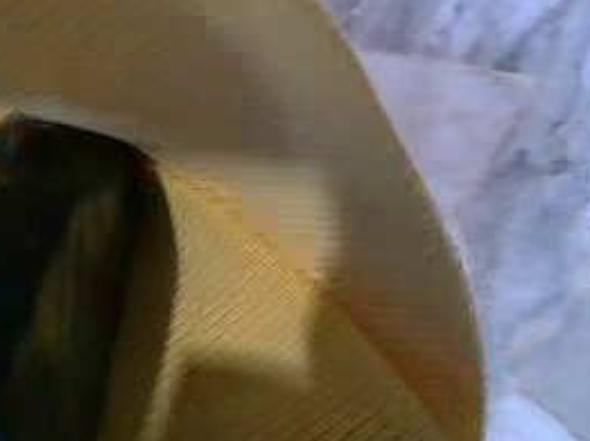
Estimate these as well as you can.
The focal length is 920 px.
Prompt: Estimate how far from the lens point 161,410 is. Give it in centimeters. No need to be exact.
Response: About 10 centimeters

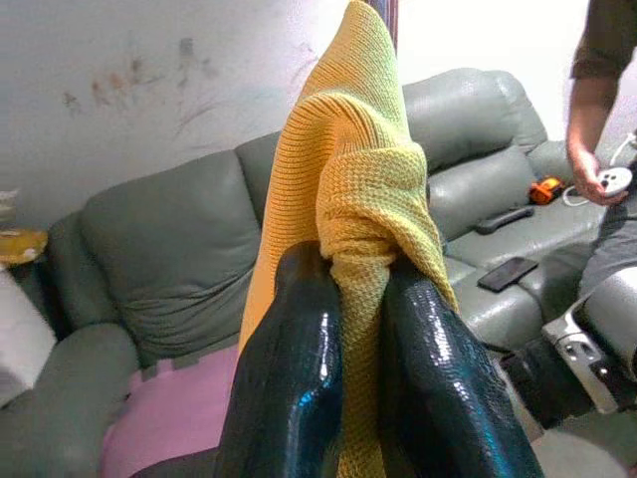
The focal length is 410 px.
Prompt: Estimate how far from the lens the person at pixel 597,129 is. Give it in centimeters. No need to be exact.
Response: About 92 centimeters

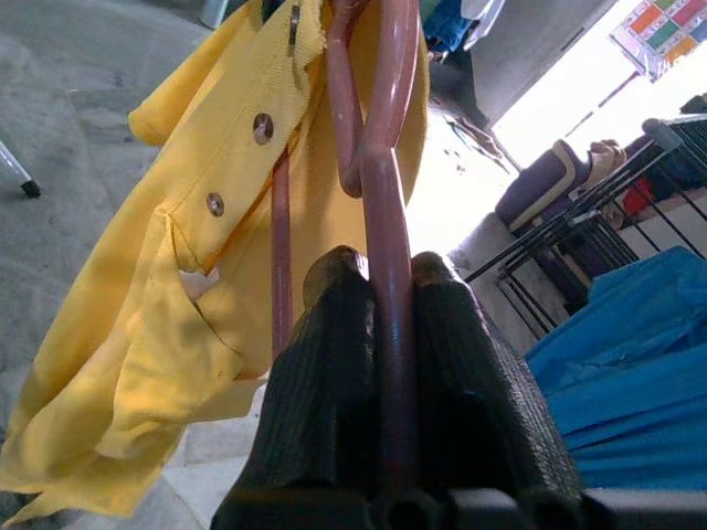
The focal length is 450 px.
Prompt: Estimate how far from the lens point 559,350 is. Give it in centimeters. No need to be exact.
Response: About 83 centimeters

